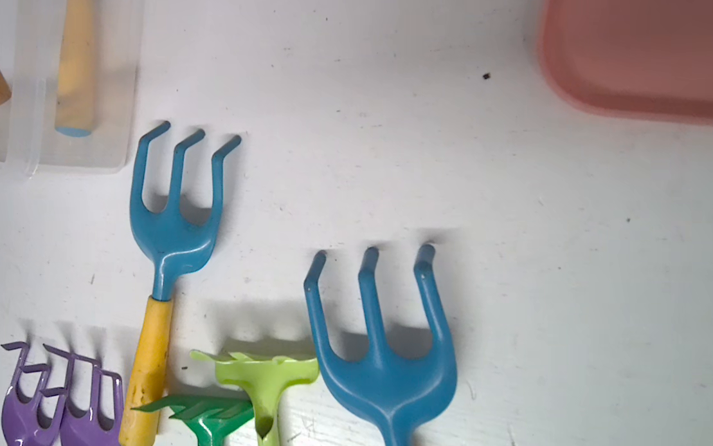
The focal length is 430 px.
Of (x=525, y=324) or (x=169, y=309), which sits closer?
(x=525, y=324)

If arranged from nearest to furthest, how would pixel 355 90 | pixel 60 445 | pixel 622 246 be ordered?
1. pixel 622 246
2. pixel 355 90
3. pixel 60 445

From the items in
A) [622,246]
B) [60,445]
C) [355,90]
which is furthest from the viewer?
[60,445]

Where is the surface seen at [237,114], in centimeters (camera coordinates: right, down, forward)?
(-7.9, -6.7, 27.4)

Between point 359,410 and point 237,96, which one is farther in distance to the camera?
point 237,96

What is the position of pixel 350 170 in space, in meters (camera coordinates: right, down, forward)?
(-0.006, -0.029, 0.259)

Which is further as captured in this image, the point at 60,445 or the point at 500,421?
the point at 60,445

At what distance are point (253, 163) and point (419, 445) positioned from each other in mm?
182

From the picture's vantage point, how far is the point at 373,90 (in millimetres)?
257

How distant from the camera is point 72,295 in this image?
0.306m

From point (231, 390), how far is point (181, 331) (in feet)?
0.170

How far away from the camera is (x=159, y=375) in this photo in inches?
10.70

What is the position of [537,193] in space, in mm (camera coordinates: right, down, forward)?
(85, -13, 240)

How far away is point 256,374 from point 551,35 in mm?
233

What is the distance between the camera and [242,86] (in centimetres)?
27.4

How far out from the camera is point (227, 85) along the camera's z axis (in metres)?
0.276

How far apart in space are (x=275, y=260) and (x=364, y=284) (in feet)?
0.210

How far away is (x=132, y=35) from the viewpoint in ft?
0.940

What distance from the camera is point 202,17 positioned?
28.0cm

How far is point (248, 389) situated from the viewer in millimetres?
266

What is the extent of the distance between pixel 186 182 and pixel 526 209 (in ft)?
0.668

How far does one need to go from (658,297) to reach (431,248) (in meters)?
0.097

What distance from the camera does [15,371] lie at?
316mm
